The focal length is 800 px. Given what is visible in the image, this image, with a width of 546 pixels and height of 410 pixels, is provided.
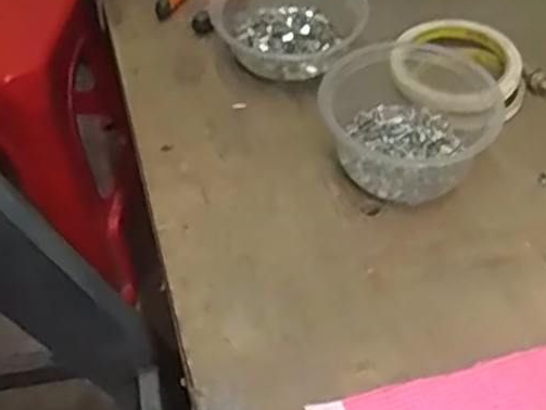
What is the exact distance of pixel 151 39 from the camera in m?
0.650

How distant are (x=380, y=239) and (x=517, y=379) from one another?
126 mm

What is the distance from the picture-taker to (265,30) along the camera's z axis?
2.050ft

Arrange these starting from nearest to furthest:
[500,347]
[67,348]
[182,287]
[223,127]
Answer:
[500,347] → [182,287] → [223,127] → [67,348]

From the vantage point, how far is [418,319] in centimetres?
46.9

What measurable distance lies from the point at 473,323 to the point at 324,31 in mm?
271

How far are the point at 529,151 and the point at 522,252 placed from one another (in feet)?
0.315

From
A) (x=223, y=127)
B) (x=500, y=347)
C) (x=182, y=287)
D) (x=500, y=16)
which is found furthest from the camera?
(x=500, y=16)

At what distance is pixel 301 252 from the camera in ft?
1.665

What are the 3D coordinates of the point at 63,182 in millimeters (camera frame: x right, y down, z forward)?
(-302, -31, 1199)

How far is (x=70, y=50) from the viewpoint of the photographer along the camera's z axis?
1.049 metres

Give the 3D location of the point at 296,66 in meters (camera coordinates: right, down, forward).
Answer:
(0.018, -0.100, 0.589)

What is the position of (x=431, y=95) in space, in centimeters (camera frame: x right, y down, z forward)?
(11.5, -7.9, 58.3)

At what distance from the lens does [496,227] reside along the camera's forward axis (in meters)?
0.512

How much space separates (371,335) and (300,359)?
0.044 meters

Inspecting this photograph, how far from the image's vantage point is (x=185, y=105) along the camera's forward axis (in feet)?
1.954

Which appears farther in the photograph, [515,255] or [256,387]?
[515,255]

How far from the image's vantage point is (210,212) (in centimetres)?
53.3

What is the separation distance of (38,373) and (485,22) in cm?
74.8

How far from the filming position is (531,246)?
1.653 ft

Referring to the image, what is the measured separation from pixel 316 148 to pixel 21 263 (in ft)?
1.330

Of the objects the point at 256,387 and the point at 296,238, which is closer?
the point at 256,387

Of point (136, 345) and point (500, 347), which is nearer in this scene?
point (500, 347)
